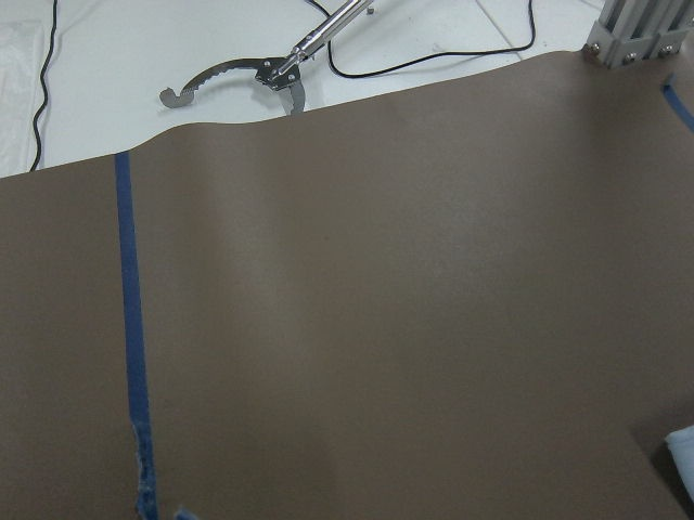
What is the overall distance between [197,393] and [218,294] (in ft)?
0.195

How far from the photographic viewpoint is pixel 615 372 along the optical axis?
26.6cm

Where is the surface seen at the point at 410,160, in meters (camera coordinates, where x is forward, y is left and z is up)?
(0.349, -0.043, 0.071)

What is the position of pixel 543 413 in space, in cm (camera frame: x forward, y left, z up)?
(25.5, -9.9, -7.6)

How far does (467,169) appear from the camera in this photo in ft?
1.126

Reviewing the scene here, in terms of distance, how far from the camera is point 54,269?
1.010 feet

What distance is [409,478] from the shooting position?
9.46 inches

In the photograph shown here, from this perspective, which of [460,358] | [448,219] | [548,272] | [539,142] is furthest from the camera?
[539,142]

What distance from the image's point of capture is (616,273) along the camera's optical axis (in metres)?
0.297

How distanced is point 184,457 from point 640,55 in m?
0.421

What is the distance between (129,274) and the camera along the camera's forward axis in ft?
0.999

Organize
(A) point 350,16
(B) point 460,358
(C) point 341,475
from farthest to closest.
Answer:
(A) point 350,16
(B) point 460,358
(C) point 341,475

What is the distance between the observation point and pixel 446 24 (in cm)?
61.2

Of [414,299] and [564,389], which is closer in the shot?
[564,389]

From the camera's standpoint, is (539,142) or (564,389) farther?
(539,142)

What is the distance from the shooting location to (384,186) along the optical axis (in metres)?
0.337

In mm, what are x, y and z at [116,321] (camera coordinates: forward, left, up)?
(288, 132, -33)

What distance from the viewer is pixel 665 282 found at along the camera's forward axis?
0.963ft

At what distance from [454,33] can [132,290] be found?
49.3 cm

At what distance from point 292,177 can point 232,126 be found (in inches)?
2.67

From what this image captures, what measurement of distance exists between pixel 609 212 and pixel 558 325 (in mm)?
92

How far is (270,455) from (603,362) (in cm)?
18.0

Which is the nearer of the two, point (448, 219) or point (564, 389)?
point (564, 389)
